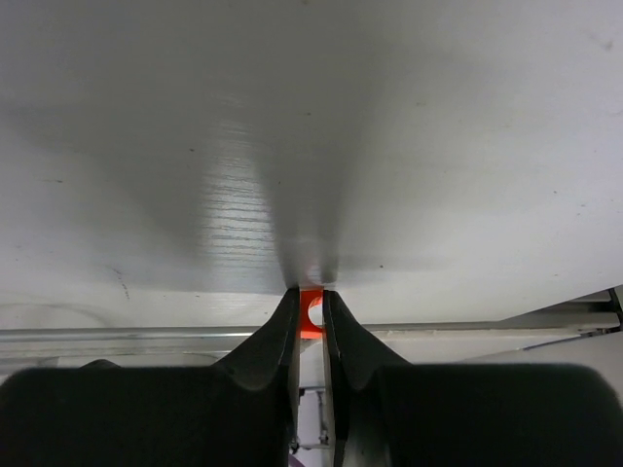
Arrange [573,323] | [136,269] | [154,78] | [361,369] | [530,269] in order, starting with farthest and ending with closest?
1. [573,323]
2. [530,269]
3. [136,269]
4. [361,369]
5. [154,78]

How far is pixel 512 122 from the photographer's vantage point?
0.061 metres

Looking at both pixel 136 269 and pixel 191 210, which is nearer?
pixel 191 210

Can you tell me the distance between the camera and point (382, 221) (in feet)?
0.305

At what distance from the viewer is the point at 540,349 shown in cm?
31.6

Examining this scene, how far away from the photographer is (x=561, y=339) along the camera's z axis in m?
0.279

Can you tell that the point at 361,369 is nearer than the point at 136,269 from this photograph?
Yes

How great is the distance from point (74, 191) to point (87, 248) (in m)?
0.031

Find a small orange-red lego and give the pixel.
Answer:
(310,316)

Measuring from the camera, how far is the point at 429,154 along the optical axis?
0.068 m

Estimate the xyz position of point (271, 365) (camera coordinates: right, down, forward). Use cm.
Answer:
(-1.0, 2.6, 7.7)

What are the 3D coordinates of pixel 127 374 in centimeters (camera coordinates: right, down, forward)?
(-1.7, 1.2, 3.3)

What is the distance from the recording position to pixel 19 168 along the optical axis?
0.063 metres

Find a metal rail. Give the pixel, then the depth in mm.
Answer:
(145,336), 199 mm

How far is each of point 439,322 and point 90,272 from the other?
0.194 m

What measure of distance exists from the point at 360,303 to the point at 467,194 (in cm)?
10.0

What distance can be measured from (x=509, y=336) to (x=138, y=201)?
25.2 centimetres

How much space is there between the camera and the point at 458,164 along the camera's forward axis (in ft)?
0.234

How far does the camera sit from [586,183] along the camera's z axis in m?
0.082
